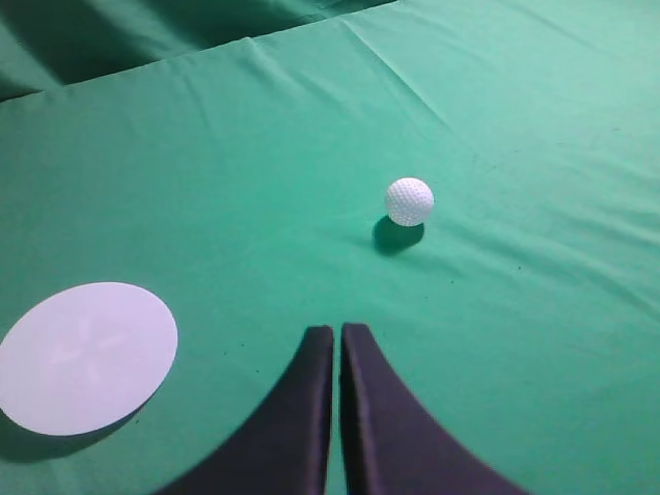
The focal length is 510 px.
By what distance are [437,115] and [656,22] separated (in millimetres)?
345

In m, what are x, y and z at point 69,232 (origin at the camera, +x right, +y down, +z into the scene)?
(-0.229, -0.013, 0.451)

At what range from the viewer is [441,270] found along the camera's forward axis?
0.397m

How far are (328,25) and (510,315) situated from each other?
1.609 ft

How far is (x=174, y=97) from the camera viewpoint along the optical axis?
0.588 m

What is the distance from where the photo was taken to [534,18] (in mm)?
660

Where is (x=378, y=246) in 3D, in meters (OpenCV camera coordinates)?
(0.040, -0.001, 0.417)

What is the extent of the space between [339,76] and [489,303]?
13.59 inches

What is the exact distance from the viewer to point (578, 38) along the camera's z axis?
618mm

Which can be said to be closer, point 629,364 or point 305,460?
point 305,460

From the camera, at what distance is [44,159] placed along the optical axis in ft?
1.718

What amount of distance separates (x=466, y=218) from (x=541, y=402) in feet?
0.531

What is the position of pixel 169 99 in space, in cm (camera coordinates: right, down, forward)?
(-18.5, -17.1, 58.6)

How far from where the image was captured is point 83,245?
439mm

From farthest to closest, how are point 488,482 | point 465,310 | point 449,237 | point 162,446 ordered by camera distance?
1. point 449,237
2. point 465,310
3. point 162,446
4. point 488,482

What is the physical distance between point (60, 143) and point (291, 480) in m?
0.570

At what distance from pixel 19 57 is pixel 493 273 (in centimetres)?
58.0

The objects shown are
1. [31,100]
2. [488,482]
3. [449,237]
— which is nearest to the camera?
[488,482]

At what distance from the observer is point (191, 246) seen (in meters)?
0.431

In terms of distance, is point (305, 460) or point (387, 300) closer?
point (305, 460)

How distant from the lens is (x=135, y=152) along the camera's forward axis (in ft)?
1.720

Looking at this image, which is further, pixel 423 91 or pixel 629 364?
pixel 423 91

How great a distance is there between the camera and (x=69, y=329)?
372mm
